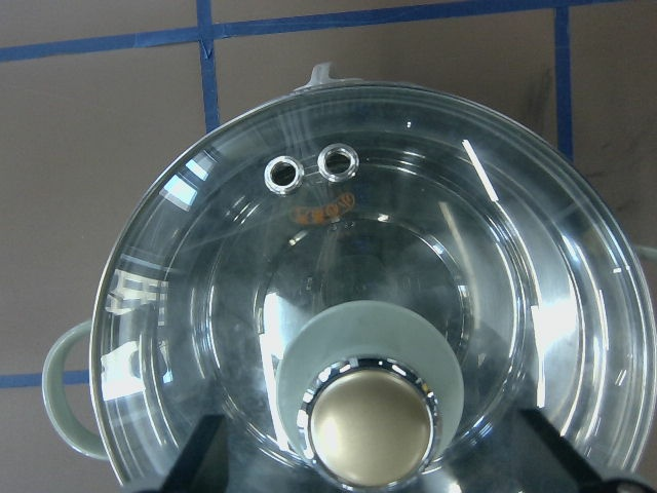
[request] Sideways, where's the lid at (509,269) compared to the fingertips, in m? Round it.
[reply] right 0.08 m
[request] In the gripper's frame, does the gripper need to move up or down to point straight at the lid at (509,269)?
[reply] up
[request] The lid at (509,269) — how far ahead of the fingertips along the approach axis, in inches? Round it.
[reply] 4 in
